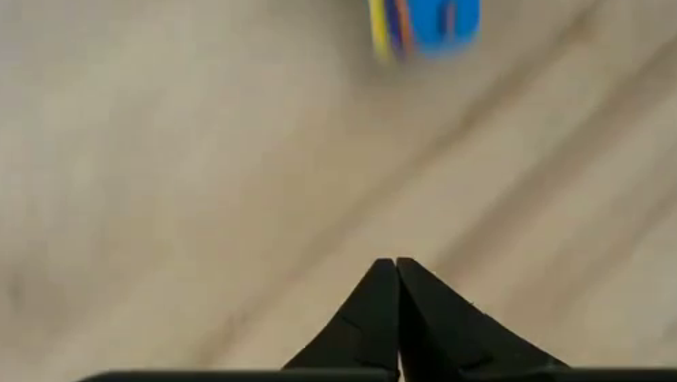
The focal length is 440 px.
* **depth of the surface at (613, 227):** 24.8cm
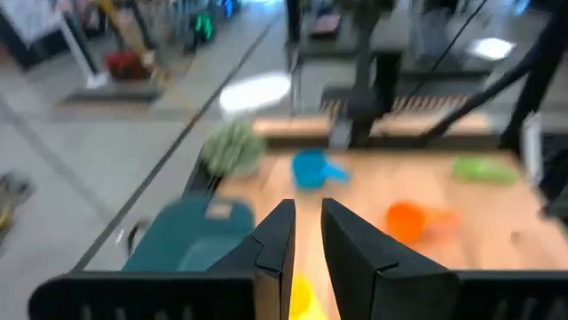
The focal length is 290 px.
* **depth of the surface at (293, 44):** 107.6cm
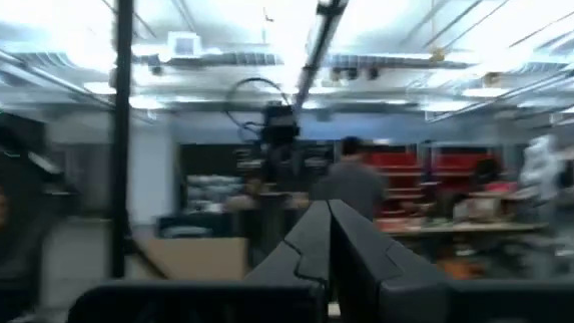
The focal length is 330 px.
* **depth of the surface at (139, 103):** 384.9cm
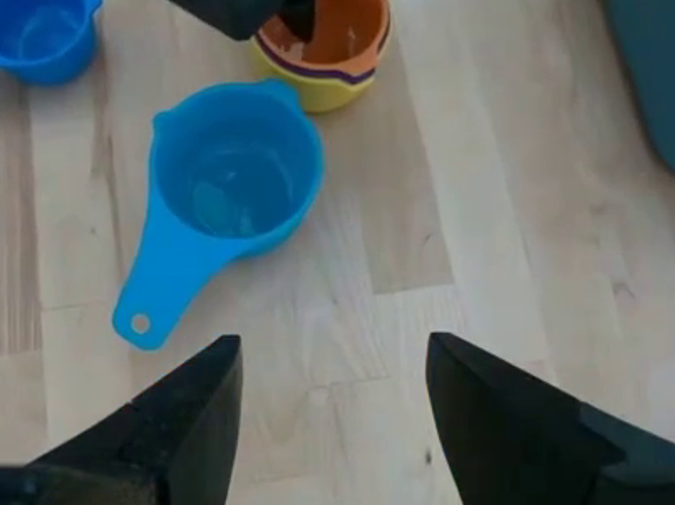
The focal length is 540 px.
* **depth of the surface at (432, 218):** 33.0cm
